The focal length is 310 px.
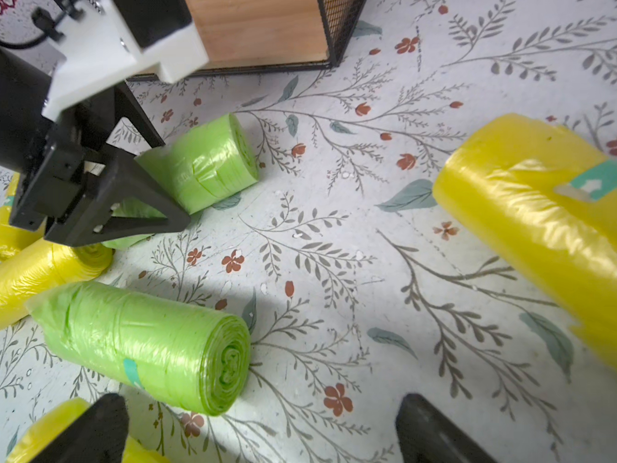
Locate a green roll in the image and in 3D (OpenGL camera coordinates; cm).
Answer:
[205, 159], at (-7.2, 4.6, -20.3)

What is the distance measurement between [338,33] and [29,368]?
1.203 feet

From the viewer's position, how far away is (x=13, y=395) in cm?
21.8

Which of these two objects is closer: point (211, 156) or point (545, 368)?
point (545, 368)

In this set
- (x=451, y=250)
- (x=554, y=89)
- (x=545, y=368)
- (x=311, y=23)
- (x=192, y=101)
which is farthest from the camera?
(x=192, y=101)

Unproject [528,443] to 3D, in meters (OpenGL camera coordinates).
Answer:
(0.087, -0.080, -0.137)

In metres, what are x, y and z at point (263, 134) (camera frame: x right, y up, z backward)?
(-0.039, 0.077, -0.258)

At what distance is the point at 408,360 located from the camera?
0.526ft

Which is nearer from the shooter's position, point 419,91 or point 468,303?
point 468,303

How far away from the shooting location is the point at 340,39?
262mm

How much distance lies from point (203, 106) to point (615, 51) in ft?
0.966

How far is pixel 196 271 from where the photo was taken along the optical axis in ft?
0.717

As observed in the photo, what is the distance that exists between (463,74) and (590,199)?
0.427ft

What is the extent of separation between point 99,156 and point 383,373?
20.0 cm

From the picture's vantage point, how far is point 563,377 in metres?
0.144

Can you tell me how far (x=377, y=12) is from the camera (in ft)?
0.912

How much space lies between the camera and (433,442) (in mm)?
82

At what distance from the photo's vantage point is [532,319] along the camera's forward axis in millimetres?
156
